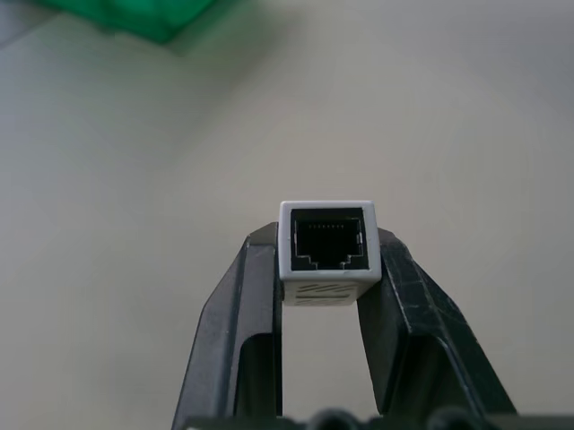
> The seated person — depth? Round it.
The camera can't see the seated person from here.
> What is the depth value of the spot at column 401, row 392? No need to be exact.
Depth: 66 mm.
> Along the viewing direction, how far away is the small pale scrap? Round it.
I can't spot any small pale scrap.
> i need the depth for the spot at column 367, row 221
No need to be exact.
I'd say 76 mm.
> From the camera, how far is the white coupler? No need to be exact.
Roughly 76 mm from the viewpoint.
